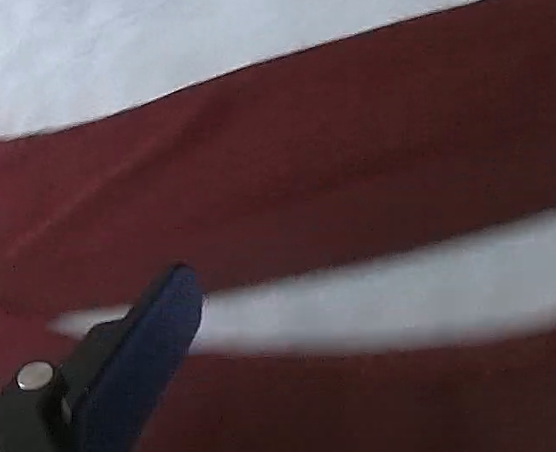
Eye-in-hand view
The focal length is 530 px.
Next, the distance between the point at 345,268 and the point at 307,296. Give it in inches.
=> 1.0 in
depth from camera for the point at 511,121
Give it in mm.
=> 253 mm
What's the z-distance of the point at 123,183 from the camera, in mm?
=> 347 mm
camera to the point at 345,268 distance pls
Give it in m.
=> 0.273 m
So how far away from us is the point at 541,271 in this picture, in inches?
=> 9.0 in
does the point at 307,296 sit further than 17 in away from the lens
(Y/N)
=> N
